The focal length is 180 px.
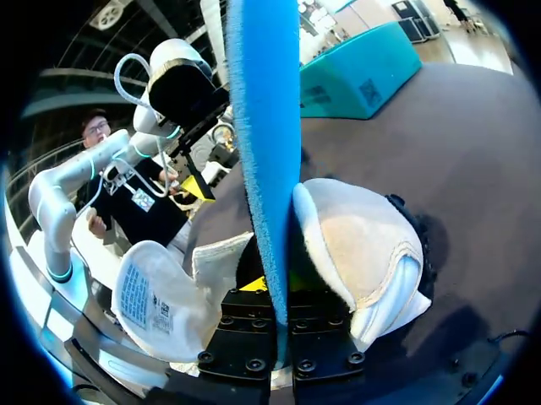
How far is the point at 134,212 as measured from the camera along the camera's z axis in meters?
0.720

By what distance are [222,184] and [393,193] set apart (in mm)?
701

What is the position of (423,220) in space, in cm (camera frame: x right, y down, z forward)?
(12.7, 1.2, 12.3)

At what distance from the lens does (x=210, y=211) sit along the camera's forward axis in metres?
0.635

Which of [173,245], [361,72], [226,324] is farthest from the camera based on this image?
[173,245]

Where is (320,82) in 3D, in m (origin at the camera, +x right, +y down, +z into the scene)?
(0.076, -0.248, 0.282)

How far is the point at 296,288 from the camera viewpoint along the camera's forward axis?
87 mm

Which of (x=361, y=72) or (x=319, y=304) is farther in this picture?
(x=361, y=72)

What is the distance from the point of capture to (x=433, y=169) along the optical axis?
137 millimetres

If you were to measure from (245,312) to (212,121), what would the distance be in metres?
0.214

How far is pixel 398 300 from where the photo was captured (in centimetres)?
6.0

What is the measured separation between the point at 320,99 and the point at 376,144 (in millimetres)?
205

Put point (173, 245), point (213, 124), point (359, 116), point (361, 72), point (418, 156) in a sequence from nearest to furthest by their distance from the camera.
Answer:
1. point (418, 156)
2. point (213, 124)
3. point (361, 72)
4. point (359, 116)
5. point (173, 245)

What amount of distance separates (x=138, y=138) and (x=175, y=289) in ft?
1.669

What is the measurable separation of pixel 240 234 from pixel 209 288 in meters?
0.234

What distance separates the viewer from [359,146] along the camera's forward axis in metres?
0.249

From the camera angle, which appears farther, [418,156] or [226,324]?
[418,156]

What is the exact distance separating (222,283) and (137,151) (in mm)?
539

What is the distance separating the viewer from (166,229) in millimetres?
853

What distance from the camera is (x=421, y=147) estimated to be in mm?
161

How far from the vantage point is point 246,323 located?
0.066 m

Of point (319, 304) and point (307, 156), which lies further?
point (307, 156)

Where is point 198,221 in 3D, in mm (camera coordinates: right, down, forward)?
(-358, 59, 699)
